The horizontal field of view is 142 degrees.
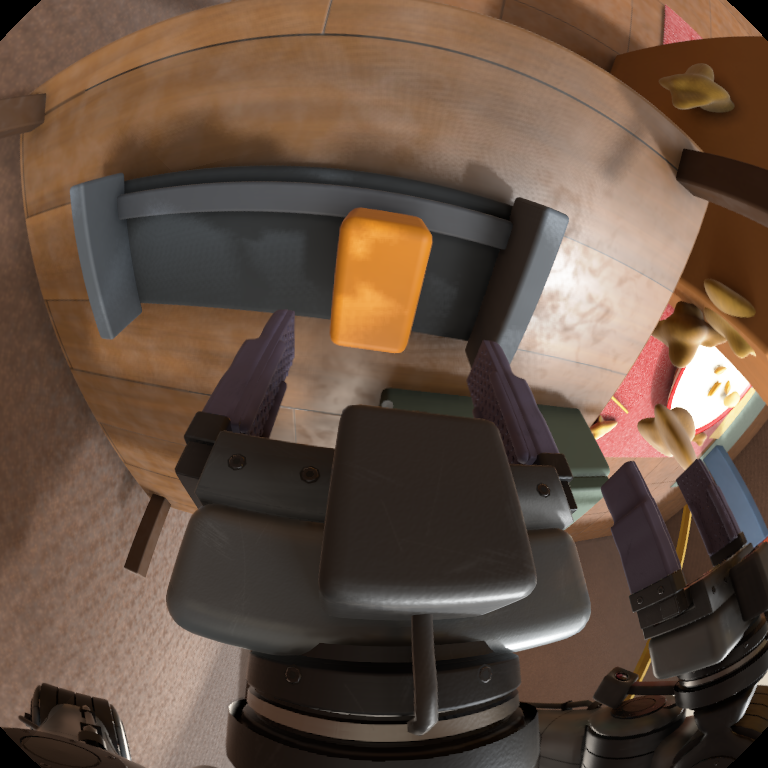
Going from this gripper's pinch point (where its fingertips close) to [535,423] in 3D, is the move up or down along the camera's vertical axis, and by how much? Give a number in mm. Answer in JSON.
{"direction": "down", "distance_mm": 34}

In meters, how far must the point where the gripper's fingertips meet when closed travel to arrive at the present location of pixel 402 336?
0.050

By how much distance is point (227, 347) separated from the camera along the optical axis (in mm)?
336

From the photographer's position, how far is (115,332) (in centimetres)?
22.8

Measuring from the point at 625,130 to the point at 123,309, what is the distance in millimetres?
536

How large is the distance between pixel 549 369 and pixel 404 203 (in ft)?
0.883

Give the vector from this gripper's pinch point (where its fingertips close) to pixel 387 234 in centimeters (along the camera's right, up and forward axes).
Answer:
(0.0, 6.5, 0.3)

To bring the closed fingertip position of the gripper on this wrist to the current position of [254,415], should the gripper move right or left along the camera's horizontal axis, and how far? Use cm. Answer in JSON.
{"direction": "left", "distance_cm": 4.3}

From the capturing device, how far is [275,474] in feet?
0.215

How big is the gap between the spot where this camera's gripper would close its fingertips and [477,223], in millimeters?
138

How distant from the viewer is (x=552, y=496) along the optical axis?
72 mm

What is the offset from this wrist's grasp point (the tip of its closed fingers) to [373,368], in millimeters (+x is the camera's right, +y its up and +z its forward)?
(-14, -1, 198)

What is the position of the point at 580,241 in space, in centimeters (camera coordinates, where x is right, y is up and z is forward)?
(19.8, 14.4, 24.7)

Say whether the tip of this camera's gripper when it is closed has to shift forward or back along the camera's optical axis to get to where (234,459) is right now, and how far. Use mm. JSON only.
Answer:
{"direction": "back", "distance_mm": 92}

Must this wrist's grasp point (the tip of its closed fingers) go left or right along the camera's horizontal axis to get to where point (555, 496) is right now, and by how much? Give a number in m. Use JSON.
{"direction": "right", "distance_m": 0.045}

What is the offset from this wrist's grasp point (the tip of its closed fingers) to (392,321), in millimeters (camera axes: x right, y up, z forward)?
(4, 21, 39)

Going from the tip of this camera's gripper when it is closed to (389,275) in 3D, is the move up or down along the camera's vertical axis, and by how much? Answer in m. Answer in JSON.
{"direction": "up", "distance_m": 0.045}

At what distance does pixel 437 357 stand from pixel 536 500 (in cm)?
28.1

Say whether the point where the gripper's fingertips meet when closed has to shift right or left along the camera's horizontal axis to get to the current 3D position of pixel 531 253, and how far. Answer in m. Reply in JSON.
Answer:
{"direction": "right", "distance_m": 0.100}

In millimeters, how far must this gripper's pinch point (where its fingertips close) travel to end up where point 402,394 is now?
213
